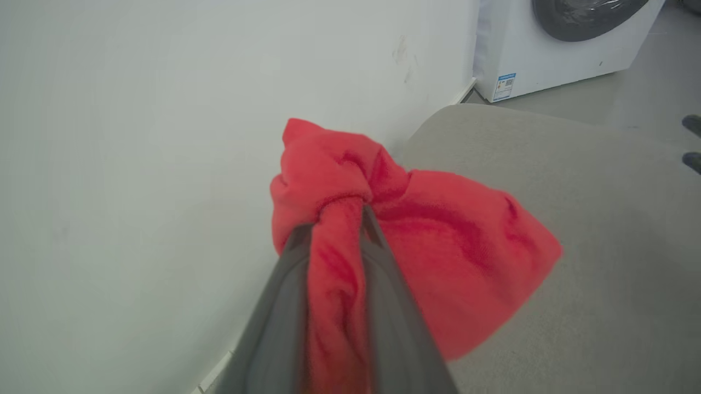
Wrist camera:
farther one between the surface at <296, 111> and the surface at <137, 46> = the surface at <296, 111>
the surface at <50, 213> depth from viewpoint = 298 millimeters
the surface at <640, 206> vs the surface at <264, 78> depth delta = 142 millimeters
the surface at <88, 381> camera depth = 409 millimeters
the surface at <640, 206> to the surface at <88, 381> straight line = 1131 millimeters
the surface at <50, 213> to the surface at <189, 114> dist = 200 millimeters
the surface at <189, 114> camera depth = 368 millimeters
direct distance the surface at <264, 78>–the surface at <137, 46> = 166 millimeters
